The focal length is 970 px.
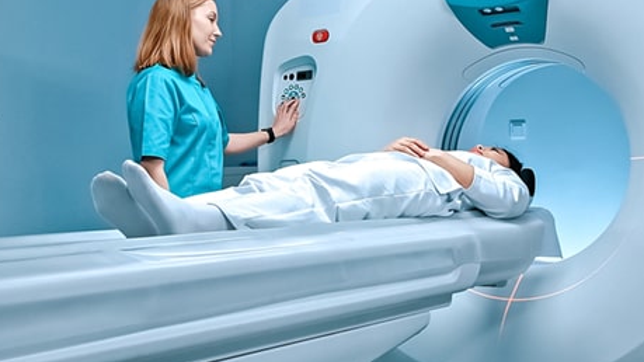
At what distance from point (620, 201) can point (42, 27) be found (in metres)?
1.75

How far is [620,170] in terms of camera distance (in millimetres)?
2463

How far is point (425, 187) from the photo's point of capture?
1930 mm

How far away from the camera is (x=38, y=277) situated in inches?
36.3

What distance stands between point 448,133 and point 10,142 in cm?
126

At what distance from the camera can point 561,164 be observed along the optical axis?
8.28 ft

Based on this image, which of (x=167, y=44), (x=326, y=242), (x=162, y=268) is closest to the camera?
(x=162, y=268)

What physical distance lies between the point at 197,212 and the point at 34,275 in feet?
2.01

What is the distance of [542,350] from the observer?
214 cm

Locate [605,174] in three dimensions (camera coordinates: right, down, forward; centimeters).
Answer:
(71, -1, 248)

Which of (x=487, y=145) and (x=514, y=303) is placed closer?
(x=514, y=303)

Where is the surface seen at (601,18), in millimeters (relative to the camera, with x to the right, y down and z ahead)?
(603, -349, 2165)

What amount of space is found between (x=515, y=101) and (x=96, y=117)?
1.39m

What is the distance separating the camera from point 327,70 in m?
2.49

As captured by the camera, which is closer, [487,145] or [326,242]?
[326,242]

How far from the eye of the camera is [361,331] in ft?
4.87

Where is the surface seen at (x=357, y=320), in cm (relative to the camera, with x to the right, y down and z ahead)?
(5, 21, 145)

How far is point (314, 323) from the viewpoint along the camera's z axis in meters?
1.33

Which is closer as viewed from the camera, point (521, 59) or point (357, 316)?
point (357, 316)

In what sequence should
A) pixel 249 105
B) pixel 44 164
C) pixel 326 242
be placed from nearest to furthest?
pixel 326 242
pixel 44 164
pixel 249 105

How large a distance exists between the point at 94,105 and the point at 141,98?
3.10ft

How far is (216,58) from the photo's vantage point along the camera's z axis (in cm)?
420

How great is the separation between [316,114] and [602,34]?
723 mm
